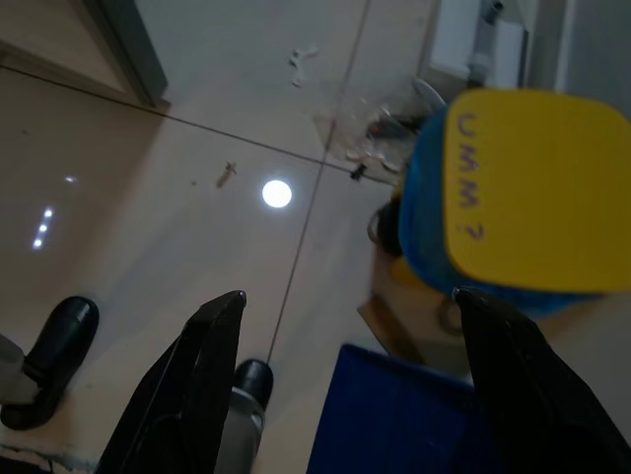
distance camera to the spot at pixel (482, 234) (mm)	416
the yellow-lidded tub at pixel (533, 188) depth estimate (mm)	433
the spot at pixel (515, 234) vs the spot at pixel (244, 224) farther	spot at pixel (244, 224)
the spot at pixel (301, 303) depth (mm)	670
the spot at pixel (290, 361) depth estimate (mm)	648
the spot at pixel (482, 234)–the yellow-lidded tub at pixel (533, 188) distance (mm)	82
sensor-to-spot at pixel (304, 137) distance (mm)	733
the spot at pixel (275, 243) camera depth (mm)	686
